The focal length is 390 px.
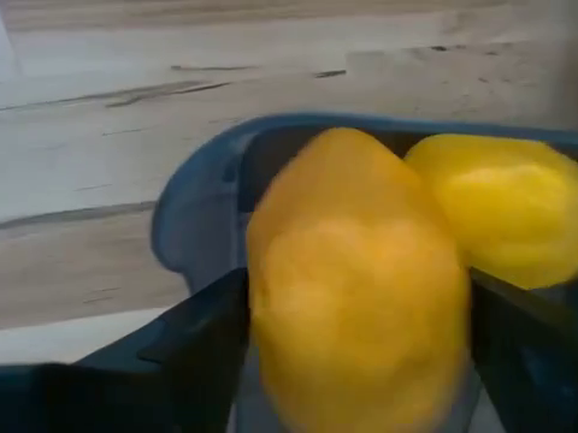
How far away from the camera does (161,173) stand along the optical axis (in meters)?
0.14

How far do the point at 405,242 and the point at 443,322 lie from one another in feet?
0.07

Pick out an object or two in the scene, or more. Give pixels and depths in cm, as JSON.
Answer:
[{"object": "translucent basket", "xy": [202, 181], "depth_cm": 14.1}, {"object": "yellow lemon", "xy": [352, 289], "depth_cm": 8.5}]

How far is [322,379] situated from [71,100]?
0.11 metres

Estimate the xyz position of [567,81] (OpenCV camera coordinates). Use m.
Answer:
(0.104, -0.051, 0.136)

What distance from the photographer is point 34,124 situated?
0.13 metres

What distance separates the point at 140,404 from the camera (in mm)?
52

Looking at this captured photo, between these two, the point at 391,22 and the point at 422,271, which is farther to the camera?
the point at 391,22

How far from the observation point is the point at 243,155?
0.14m

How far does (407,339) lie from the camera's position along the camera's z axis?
8.7 centimetres

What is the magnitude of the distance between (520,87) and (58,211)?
0.562 feet

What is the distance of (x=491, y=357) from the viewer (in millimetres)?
84

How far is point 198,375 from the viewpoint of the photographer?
0.229 ft

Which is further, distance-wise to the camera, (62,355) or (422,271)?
(62,355)

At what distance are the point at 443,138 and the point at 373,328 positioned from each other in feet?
0.20

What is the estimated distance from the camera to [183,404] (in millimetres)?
65

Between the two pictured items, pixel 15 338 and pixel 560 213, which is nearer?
pixel 560 213

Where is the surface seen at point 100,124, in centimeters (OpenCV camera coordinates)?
(-6.1, -3.0, 13.3)
